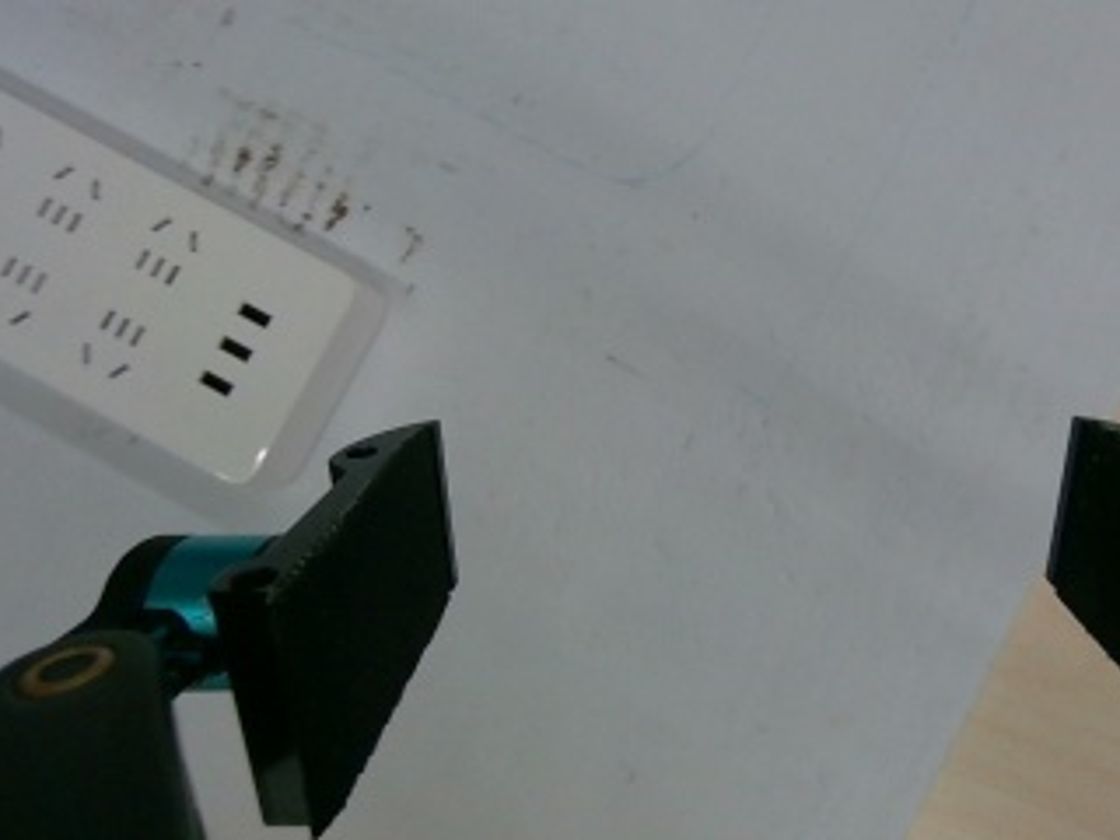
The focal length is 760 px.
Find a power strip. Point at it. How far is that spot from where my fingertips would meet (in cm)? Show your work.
Where the fingertips would meet: at (731, 463), depth ≈ 11.2 cm
Power strip: at (113, 285), depth ≈ 27.4 cm
Ahead = object depth - fingertip depth = 27.4 - 11.2 = 16.2 cm
Right of the fingertips ≈ -21.1 cm
Down from the fingertips ≈ -5.5 cm
Total distance = sqrt(ahead^2 + right^2 + down^2) = sqrt(16.2^2 + (-21.1)^2 + (-5.5)^2) = 27.2 cm
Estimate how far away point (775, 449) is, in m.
0.295
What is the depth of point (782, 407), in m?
0.296
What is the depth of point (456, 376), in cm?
29.9
